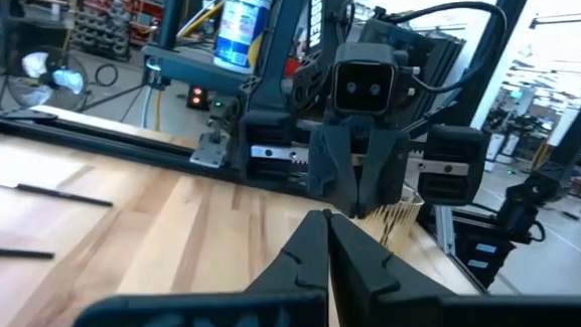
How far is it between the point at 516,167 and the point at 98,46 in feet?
18.82

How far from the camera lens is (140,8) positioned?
4.39 meters

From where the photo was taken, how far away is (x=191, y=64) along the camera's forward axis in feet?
2.71

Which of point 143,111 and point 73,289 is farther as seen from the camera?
point 143,111

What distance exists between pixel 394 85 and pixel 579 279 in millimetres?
3300

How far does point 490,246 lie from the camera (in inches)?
25.77

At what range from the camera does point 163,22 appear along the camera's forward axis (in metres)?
0.87

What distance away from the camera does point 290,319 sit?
36 mm

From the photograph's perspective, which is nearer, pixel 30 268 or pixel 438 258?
pixel 30 268

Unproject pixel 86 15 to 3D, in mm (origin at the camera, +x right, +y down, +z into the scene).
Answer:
(-2542, -1842, 4141)

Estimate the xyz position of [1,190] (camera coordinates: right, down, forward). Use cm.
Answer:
(-32.7, 3.1, 37.5)

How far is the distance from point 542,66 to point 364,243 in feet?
16.44

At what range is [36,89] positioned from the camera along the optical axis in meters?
2.64

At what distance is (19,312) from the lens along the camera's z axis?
24.6 centimetres

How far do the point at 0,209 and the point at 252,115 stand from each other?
0.30m

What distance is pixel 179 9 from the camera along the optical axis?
86.7 cm

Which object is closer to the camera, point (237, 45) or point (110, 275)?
point (110, 275)

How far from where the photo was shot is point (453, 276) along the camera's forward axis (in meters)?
0.47

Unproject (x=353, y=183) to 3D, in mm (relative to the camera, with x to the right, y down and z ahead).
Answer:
(40, 13, 202)

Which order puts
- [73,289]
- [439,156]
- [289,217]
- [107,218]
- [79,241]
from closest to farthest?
[439,156], [73,289], [79,241], [107,218], [289,217]

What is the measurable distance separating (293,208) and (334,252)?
451mm

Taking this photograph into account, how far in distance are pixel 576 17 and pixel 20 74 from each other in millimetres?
5639

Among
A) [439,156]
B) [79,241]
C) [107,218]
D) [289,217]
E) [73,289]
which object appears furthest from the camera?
[289,217]
